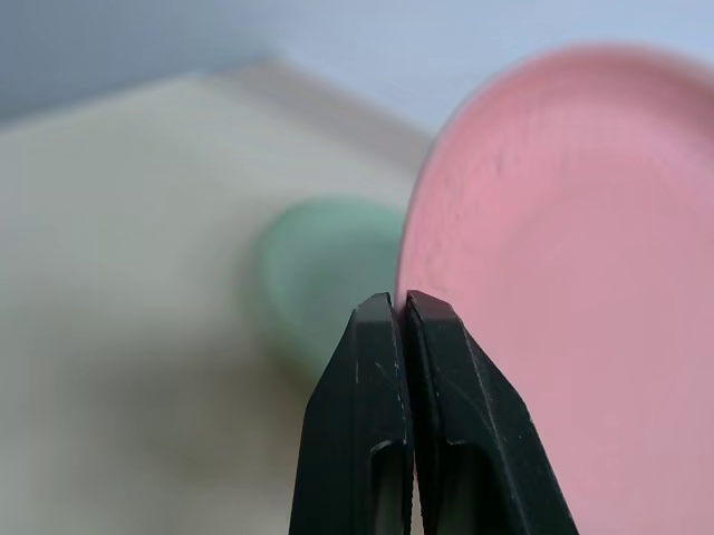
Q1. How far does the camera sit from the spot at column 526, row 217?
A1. I'd estimate 138mm.

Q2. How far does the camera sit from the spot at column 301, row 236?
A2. I'd estimate 316mm.

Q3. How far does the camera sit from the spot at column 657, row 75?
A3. I'd estimate 154mm.

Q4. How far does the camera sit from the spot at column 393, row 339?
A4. I'd estimate 76mm.

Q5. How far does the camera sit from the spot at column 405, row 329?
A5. I'd estimate 89mm.

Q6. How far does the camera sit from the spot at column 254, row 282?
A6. I'd estimate 264mm.

